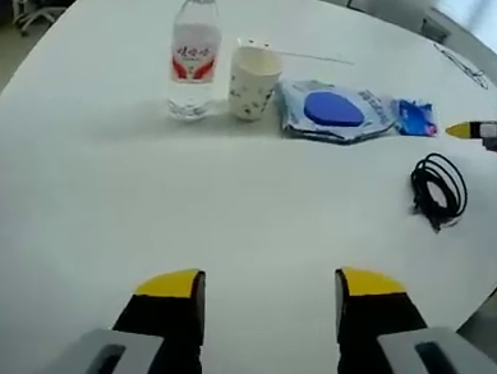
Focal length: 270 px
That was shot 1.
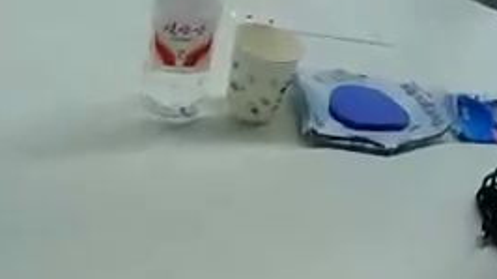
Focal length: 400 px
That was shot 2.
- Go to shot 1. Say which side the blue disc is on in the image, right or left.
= right
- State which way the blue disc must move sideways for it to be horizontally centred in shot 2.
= left
